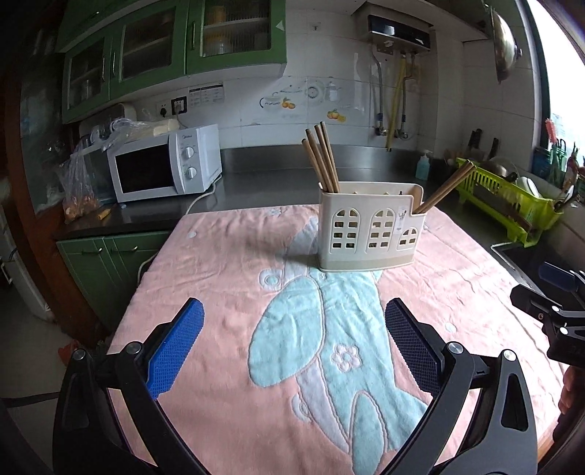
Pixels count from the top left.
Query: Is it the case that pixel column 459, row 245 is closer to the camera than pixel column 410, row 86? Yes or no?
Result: Yes
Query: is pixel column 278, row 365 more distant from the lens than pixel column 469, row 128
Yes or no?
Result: No
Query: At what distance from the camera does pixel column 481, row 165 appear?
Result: 67.7 centimetres
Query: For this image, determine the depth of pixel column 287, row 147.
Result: 105.8 centimetres
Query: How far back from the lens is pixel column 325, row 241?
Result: 36.7 centimetres
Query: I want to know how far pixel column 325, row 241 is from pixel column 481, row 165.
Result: 86.2 centimetres
